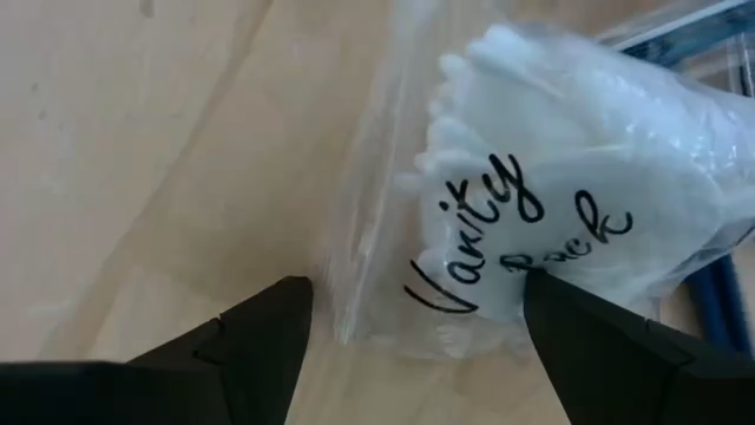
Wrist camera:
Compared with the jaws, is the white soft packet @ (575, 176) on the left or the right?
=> right
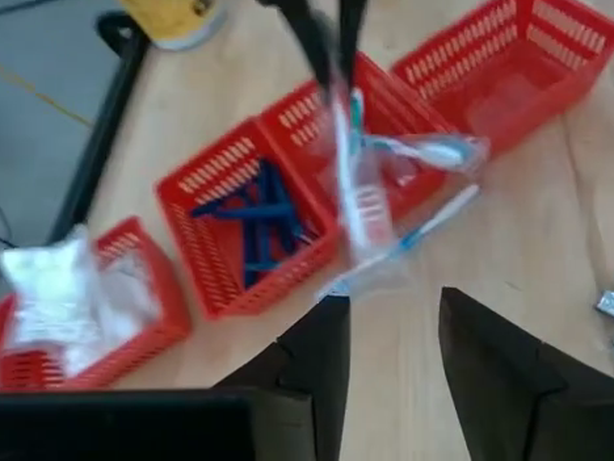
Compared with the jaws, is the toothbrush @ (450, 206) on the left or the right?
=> right
